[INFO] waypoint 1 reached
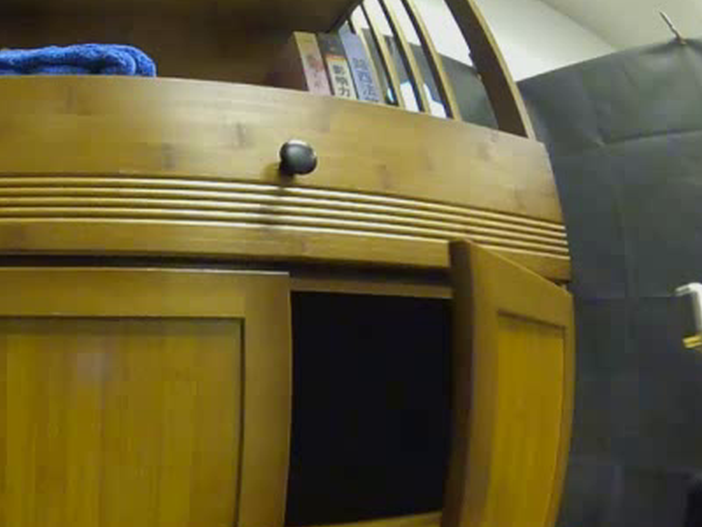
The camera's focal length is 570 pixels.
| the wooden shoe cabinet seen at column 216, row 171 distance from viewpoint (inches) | 15 |
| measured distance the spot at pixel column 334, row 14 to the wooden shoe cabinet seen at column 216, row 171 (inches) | 25 |
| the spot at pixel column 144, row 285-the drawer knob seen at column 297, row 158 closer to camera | spot at pixel column 144, row 285 |
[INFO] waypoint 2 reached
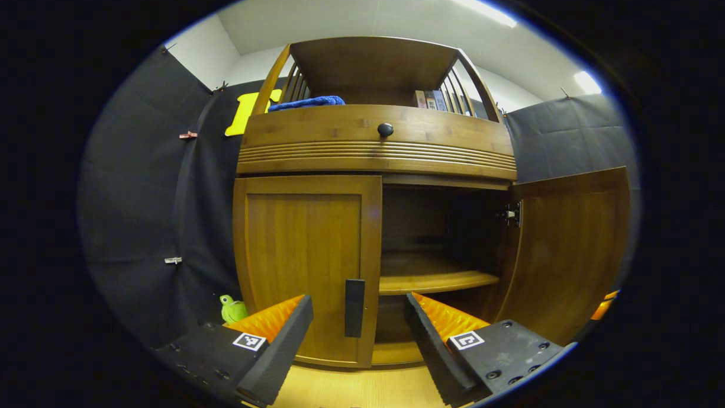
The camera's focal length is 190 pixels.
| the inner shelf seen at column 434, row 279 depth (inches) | 14 |
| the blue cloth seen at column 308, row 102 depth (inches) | 14 |
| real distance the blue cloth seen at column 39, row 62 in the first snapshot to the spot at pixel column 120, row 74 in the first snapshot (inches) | 3 |
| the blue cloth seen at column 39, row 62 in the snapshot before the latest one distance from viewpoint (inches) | 15 |
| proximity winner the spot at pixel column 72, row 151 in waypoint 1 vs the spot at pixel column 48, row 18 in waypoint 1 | spot at pixel column 72, row 151 in waypoint 1 |
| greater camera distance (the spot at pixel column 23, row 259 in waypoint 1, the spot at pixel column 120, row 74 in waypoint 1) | spot at pixel column 120, row 74 in waypoint 1 |
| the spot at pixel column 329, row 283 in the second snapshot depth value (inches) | 11 |
